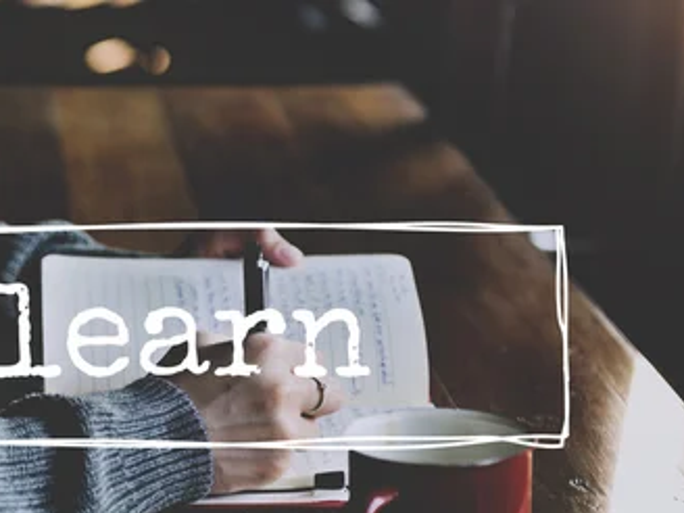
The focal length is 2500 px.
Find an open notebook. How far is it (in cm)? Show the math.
Position in the image: (222, 292)
Opposite edges: (42, 301), (426, 363)
Span in pixels = √((426 - 42)² + (363 - 301)²) = 389 px
Actual span ≈ 26.0 cm
Depth = focal length · actual span / span in pixels = 2500 · 26.0 / 389 = 167.1 cm
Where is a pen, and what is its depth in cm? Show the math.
Position in the image: (255, 282)
Opposite edges: (253, 240), (257, 332)
Span in pixels = √((257 - 253)² + (332 - 240)²) = 92 px
Actual span ≈ 6.0 cm
Depth = focal length · actual span / span in pixels = 2500 · 6.0 / 92 = 163.0 cm
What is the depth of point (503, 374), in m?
1.703
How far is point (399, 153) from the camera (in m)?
2.249
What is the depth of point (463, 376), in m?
1.699
